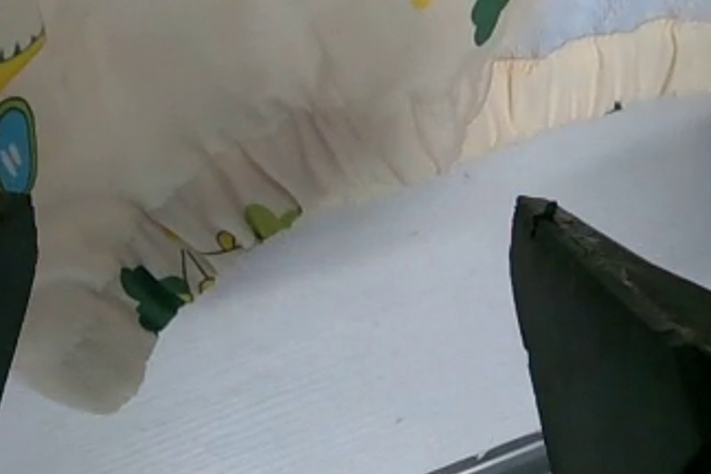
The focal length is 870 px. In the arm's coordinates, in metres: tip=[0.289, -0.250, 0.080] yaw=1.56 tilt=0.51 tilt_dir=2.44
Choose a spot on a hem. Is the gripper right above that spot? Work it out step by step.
Hem: pixel (624, 58)
Going straight down, the gripper lands at: (199, 88)
Error right in the picture ≈ 0.123 m
Error up in the picture ≈ -0.015 m, after correcting for the viewing angle (in raw pixels, the point is above the landing spot)
Picture right, in the arm's axes = (cos(yaw), sin(yaw)) = (cos(1.56), sin(1.56)) = (0.011, 1.000)
Picture up, in the arm's axes = (-sin(yaw), cos(yaw)) = (-1.000, 0.011)
Move = error right × picture right + error up × picture up = 0.123 × (0.011, 1.000) + (-0.015) × (-1.000, 0.011) = (0.016, 0.123) m
New position = tip + move = (0.289, -0.250) + (0.016, 0.123) = (0.305, -0.127) m
Length of the move = √(0.016² + 0.123²) = 0.124 m
Lined up (within 0.02 m)? 0.124 ≥ 0.02, so no
